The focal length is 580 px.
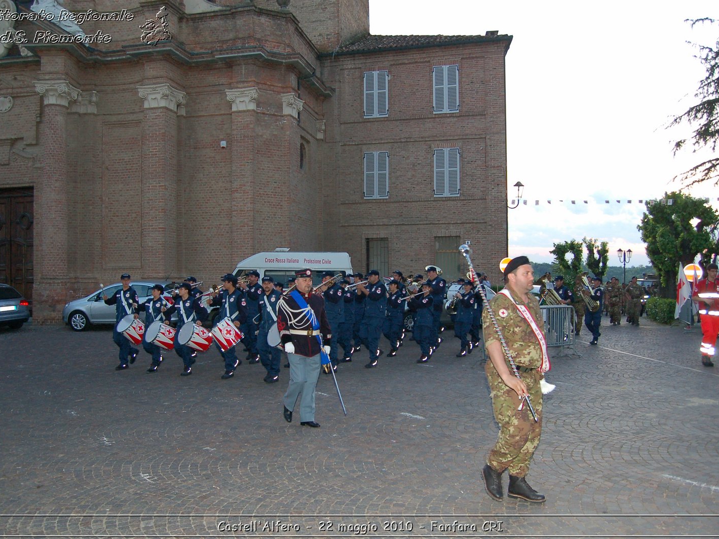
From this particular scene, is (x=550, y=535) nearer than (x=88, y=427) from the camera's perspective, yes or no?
Yes

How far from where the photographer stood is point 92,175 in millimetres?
23033

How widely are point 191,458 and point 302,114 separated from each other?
800 inches

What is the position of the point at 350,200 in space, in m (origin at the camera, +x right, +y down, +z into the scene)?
(-0.38, -3.09, 26.14)

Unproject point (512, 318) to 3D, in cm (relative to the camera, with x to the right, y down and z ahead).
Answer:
(119, 38, 456)

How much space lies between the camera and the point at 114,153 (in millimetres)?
22936

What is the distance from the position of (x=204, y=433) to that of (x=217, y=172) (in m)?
17.4

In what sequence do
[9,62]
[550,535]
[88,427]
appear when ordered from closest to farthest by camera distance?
[550,535] < [88,427] < [9,62]

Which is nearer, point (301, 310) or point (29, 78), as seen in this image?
point (301, 310)

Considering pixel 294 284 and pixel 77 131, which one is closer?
pixel 294 284

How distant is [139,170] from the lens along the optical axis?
2271 cm

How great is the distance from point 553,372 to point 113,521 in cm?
797

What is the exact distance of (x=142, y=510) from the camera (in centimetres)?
459

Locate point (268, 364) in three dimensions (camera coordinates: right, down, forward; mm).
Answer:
(-1537, 1619, 9919)

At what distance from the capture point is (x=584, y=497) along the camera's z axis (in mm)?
4705

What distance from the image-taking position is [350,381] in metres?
10.0

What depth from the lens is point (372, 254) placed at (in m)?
26.0

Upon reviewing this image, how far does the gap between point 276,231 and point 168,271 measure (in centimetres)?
432

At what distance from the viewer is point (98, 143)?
23.0 meters

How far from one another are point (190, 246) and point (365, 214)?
764 centimetres

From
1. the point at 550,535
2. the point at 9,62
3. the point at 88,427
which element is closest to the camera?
the point at 550,535

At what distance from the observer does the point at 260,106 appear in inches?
873

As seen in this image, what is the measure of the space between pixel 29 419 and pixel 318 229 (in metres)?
19.2
